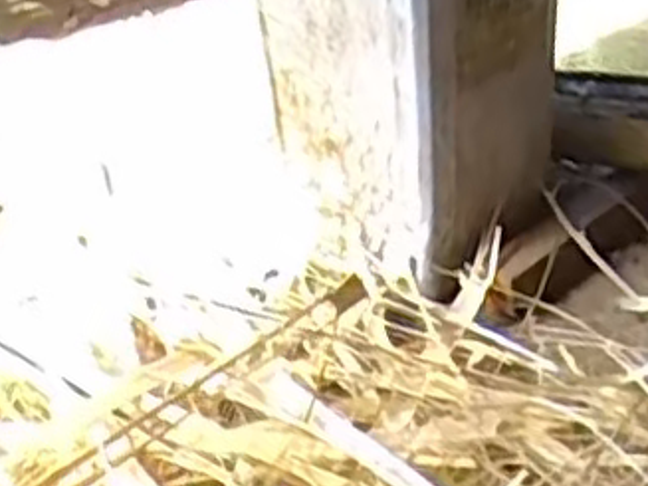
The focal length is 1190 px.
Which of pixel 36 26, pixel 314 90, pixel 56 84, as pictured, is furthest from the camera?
pixel 36 26

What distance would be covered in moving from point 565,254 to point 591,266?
0.032 meters

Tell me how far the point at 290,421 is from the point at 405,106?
0.364 meters

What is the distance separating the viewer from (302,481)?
0.885 m

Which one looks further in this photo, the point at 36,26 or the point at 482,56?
the point at 36,26

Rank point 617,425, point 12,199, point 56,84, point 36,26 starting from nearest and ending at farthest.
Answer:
point 617,425
point 12,199
point 56,84
point 36,26

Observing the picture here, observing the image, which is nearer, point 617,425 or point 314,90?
point 617,425

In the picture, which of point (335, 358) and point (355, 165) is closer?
point (335, 358)

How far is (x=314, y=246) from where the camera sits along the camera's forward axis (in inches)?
51.91

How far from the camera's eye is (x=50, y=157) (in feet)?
5.527

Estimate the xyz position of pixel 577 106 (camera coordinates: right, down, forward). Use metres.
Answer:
(0.294, -0.159, 1.369)

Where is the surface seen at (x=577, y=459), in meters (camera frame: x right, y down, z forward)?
(0.204, 0.174, 0.944)

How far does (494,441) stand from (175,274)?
546 mm

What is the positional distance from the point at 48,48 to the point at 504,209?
100.8cm

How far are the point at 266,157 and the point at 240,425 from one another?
0.468m

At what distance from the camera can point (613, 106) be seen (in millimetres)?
1347

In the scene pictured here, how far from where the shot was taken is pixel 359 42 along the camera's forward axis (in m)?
1.143

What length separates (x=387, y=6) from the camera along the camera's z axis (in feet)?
3.592

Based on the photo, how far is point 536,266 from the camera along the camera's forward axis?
3.955 feet

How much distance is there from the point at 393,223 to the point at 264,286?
200 millimetres

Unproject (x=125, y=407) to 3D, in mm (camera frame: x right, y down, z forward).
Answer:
(-153, 128, 934)

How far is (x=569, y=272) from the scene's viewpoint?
1264 mm

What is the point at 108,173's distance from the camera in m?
1.581
